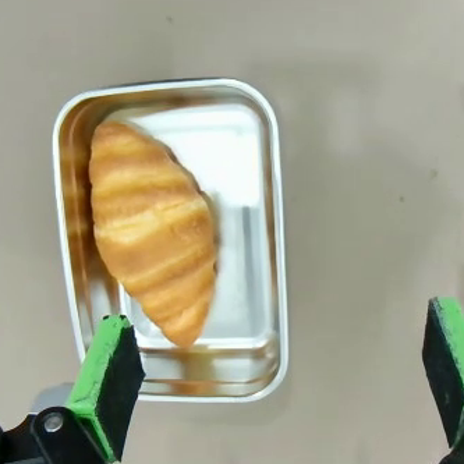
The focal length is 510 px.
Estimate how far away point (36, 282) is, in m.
0.340
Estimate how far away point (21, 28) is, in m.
0.311
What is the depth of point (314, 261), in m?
0.324
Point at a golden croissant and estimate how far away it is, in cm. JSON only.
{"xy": [155, 233], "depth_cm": 27.7}
